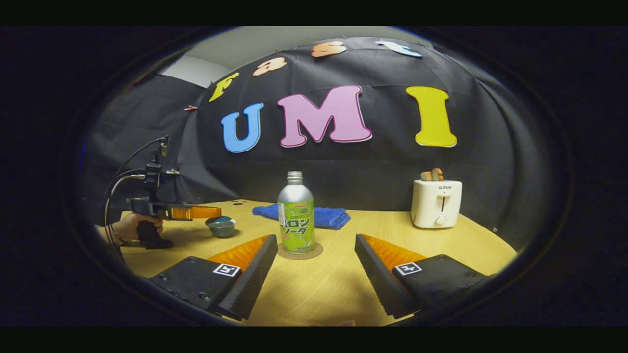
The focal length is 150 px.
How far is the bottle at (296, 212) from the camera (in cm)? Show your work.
Real size ≈ 5.8 cm
Opposite edges: (278, 213), (313, 212)
Size in pixels = sqrt((313 - 278)^2 + (213 - 212)^2) = 35 px
Distance from the camera = focal length * real size / size in pixels = 150 * 5.8 / 35 = 24.9 cm
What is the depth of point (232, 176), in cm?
72.6
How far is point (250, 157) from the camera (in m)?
0.639
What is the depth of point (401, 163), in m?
0.423
